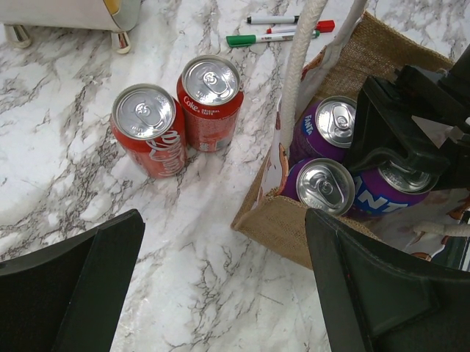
Which way is the bag at pixel (286, 224), left or right of the gripper jaws?
Answer:
right
